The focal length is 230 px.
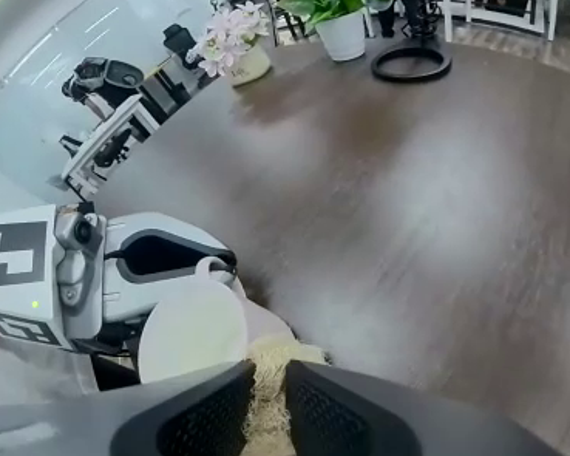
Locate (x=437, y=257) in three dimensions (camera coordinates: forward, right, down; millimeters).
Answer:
(177, 129, 23)

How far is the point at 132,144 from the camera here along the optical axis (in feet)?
9.776

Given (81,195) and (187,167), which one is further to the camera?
(81,195)

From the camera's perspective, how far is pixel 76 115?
2.779 meters

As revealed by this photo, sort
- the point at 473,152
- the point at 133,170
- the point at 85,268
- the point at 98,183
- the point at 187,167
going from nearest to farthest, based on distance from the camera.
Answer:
the point at 85,268 → the point at 473,152 → the point at 187,167 → the point at 133,170 → the point at 98,183

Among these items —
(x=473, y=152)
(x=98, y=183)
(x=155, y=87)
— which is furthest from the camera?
(x=155, y=87)

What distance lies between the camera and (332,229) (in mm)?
233

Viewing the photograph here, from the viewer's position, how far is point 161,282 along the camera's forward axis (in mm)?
153

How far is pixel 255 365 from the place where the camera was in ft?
0.330

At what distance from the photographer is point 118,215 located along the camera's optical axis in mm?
460

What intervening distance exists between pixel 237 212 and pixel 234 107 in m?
0.345

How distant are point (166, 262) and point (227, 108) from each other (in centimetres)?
45.9

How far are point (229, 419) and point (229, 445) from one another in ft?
0.046

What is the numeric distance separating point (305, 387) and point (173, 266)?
16.0cm

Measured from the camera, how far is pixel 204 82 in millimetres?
3535

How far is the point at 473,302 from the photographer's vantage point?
0.147m

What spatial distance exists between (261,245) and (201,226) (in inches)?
4.34

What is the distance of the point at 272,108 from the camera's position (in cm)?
43.2

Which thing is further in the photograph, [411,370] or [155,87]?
[155,87]

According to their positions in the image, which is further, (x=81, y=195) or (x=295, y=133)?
(x=81, y=195)

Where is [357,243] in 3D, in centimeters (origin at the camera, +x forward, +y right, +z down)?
(21.4, 6.8, 1.4)

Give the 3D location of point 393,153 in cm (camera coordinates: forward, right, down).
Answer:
(25.8, 12.6, -8.8)

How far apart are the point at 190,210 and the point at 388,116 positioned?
318mm
